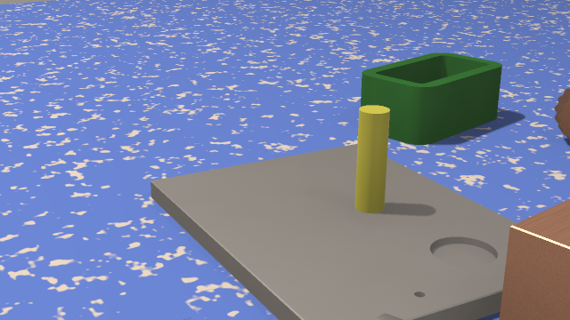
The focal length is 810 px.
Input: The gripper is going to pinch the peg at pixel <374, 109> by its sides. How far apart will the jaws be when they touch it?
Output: 0.5 inches
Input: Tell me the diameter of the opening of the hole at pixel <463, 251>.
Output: 1.1 inches
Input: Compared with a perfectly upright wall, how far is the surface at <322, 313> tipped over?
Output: 90°
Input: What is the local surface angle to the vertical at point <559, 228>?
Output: 90°
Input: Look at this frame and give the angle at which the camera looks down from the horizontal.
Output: 20°
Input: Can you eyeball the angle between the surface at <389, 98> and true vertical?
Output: 0°
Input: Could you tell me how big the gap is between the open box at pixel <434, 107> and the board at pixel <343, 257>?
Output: 1.7 inches
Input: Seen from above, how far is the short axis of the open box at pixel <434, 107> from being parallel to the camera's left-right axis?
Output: 45°
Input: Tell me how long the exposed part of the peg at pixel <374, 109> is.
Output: 1.9 inches
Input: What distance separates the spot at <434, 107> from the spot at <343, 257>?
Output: 7.4 inches
